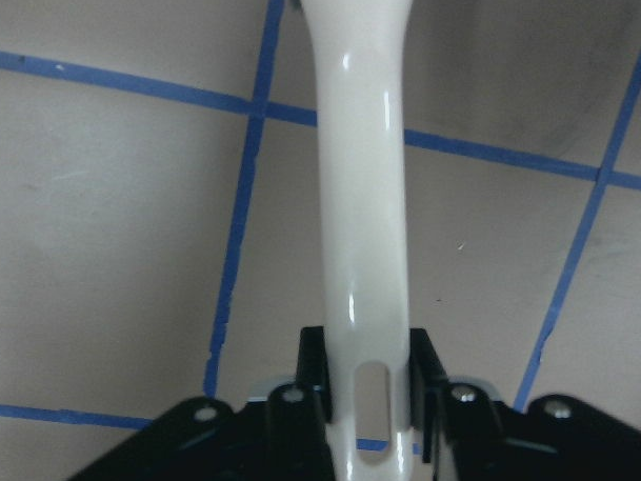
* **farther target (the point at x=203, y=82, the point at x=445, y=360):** point at x=445, y=360
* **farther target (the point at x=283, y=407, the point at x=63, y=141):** point at x=63, y=141
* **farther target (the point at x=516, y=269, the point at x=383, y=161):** point at x=516, y=269
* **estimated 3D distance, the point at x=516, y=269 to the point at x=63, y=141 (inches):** 11.7
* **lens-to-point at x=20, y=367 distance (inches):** 12.2
